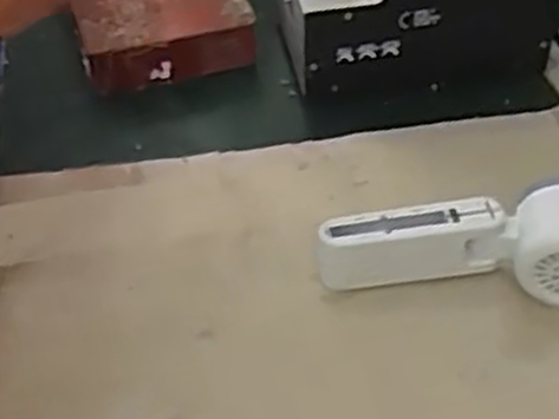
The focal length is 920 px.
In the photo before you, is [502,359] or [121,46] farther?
[121,46]

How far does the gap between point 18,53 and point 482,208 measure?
398 millimetres

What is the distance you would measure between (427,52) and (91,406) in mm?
342

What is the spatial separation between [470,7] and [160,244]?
0.270 metres

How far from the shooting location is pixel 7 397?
489 mm

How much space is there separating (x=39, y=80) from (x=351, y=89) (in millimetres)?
245

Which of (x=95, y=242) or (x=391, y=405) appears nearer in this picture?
(x=391, y=405)

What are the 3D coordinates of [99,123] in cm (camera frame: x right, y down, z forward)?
(-13.5, -6.5, 68.0)

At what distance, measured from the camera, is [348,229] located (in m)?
0.528

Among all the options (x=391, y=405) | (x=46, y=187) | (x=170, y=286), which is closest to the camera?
(x=391, y=405)

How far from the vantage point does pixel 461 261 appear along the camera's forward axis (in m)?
0.541

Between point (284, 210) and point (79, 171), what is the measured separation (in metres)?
0.142

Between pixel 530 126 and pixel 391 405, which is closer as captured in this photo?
pixel 391 405

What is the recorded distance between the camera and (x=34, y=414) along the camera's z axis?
0.482 meters

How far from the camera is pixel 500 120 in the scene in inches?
25.50

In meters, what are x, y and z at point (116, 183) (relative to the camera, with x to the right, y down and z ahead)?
(-0.109, -0.017, 0.608)

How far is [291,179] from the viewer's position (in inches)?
23.86

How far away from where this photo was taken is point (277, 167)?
0.615 metres

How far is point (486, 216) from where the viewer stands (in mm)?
525

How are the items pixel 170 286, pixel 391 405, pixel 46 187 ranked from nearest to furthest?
pixel 391 405
pixel 170 286
pixel 46 187

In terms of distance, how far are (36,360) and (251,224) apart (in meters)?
0.154

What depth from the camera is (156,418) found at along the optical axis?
0.481 m

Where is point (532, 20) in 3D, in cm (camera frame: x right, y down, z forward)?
(17.8, -13.4, 65.0)
